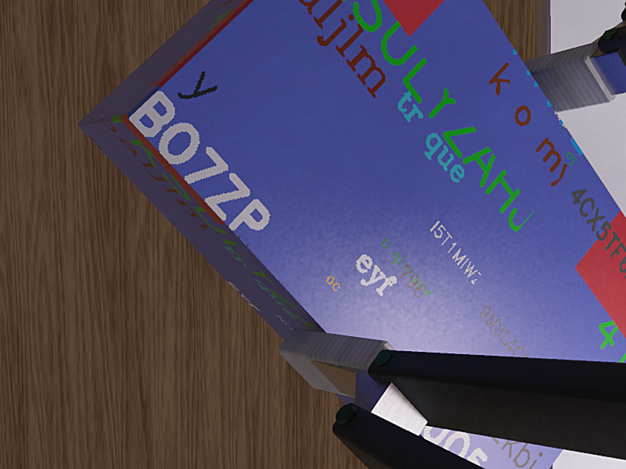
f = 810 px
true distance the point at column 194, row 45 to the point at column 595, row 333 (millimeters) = 148
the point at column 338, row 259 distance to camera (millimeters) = 207
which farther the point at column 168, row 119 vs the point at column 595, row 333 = point at column 595, row 333
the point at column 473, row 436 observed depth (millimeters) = 232
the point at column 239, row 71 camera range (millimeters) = 190
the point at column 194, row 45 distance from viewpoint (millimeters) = 192
